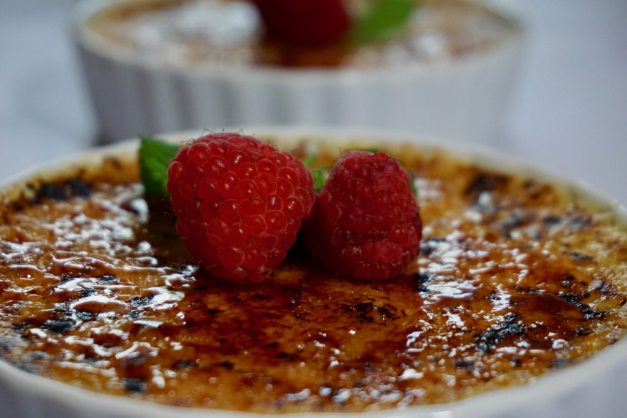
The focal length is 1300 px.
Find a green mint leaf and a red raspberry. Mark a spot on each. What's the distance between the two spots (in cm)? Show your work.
Green mint leaf: pixel (155, 164), depth ≈ 21.2 cm
Red raspberry: pixel (239, 204), depth ≈ 18.0 cm
Difference across the image ≈ 1.7 cm
Depth difference = 21.2 - 18.0 = 3.2 cm
Distance = √(difference across the image² + depth difference²) = √(1.7² + 3.2²) = 3.6 cm
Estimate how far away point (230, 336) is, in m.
0.176
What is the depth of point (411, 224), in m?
0.188
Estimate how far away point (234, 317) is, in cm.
18.0
